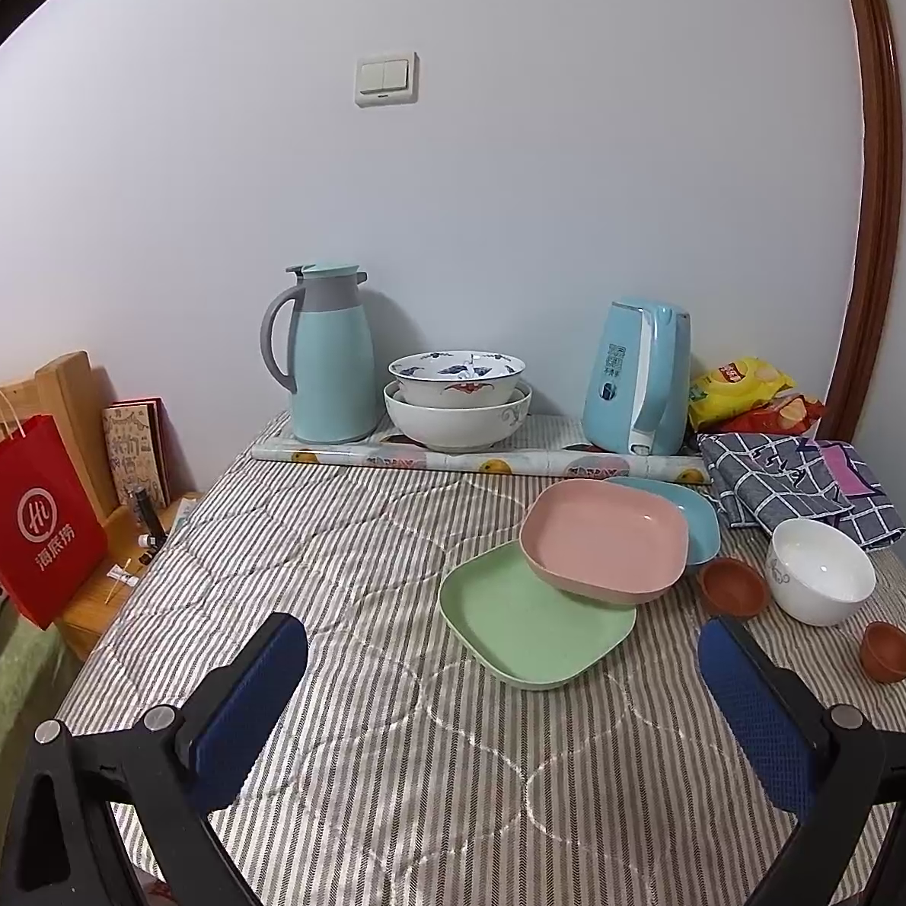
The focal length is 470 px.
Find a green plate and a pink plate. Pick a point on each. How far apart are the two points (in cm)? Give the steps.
Green plate: pixel (531, 633), depth ≈ 36.8 cm
Pink plate: pixel (610, 543), depth ≈ 41.9 cm
Offset in the image plane ≈ 10.1 cm
Depth offset = 41.9 - 36.8 = 5.1 cm
Total distance = √(offset in the image plane² + depth offset²) = √(10.1² + 5.1²) = 11.3 cm
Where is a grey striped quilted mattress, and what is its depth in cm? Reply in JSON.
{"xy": [416, 798], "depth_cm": 24.6}
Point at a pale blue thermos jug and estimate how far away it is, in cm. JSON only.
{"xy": [331, 371], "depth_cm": 56.7}
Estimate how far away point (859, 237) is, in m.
0.55
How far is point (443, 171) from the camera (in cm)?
54.6
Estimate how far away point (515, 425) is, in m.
0.58
